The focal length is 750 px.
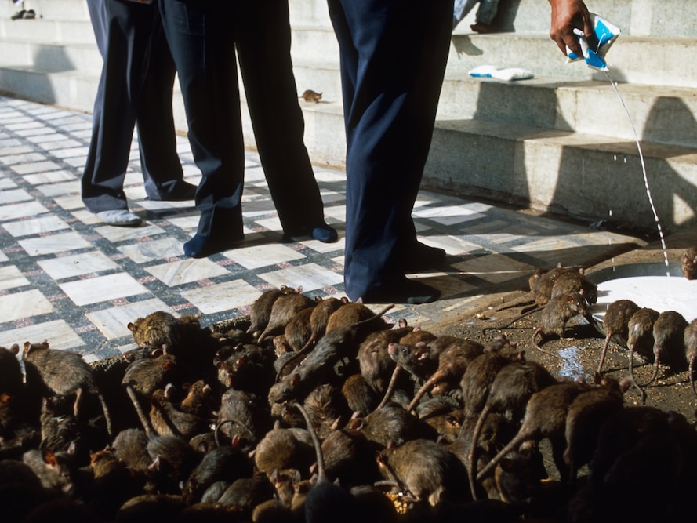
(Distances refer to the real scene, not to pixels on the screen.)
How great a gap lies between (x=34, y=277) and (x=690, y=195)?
12.6 ft

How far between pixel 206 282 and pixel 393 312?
1095 mm

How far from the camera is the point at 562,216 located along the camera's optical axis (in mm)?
5229

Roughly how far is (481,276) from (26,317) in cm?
226

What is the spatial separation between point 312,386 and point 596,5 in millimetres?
4908

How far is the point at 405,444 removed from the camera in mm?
2186

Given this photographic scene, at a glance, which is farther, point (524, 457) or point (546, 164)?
point (546, 164)

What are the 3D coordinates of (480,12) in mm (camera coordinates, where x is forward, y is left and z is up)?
(6888, -1205, 2273)

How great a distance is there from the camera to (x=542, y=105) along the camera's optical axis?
5.81 m

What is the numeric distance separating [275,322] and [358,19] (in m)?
1.35

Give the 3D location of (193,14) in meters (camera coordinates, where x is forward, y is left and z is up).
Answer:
(4.05, 0.83, 1.32)

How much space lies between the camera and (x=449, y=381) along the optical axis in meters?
2.45

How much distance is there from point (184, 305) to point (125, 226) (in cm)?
157

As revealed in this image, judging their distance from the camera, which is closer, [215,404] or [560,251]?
[215,404]

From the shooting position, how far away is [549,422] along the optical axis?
6.92 feet

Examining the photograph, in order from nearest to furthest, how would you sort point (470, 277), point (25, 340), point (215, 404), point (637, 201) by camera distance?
point (215, 404) → point (25, 340) → point (470, 277) → point (637, 201)

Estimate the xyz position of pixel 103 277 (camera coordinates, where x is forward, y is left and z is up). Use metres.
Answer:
(4.09, 1.32, -0.09)

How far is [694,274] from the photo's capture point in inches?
136

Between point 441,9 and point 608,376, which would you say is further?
point 441,9

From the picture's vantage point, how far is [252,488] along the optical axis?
6.81ft

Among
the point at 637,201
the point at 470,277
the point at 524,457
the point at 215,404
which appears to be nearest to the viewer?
the point at 524,457

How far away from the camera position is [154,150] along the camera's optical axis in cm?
563

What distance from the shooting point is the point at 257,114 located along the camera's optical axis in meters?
4.48
